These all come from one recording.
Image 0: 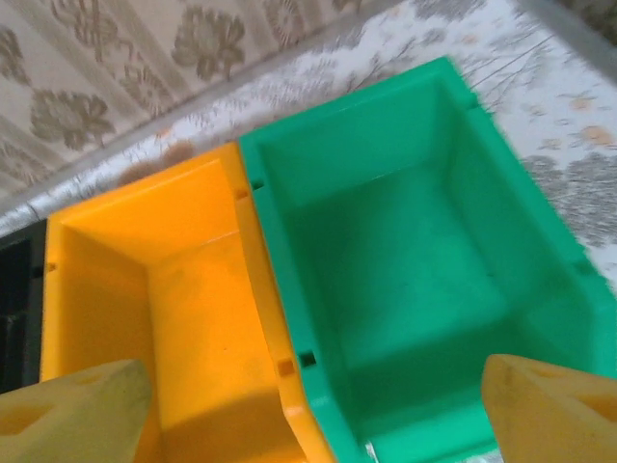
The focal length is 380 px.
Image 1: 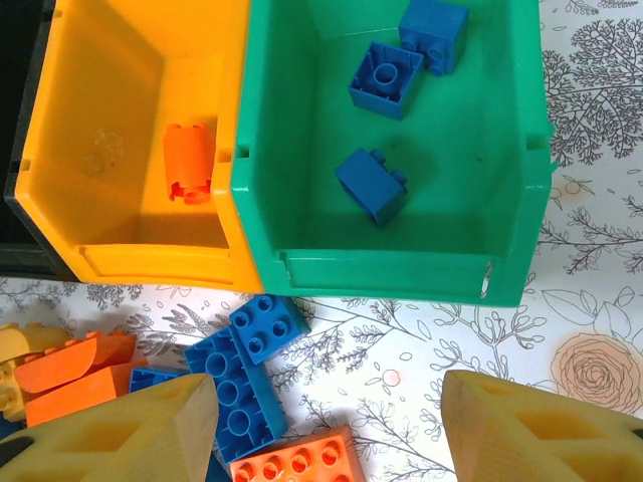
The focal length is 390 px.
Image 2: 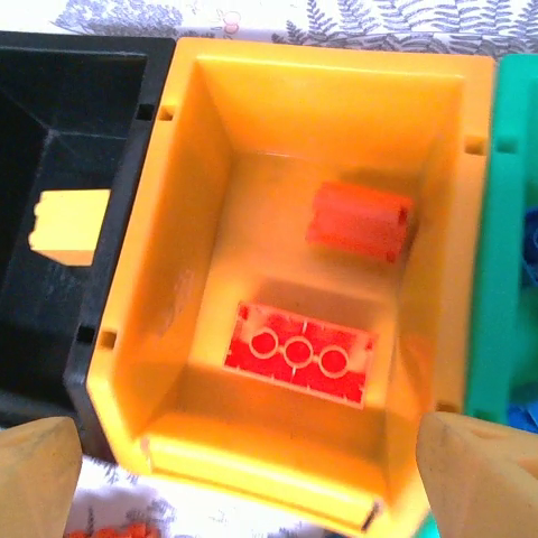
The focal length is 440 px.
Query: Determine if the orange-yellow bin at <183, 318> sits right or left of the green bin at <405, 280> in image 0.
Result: left
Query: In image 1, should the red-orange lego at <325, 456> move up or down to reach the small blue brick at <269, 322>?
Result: up
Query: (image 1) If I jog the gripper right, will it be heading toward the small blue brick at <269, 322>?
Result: no
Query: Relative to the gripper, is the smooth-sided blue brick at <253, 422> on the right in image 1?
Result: no
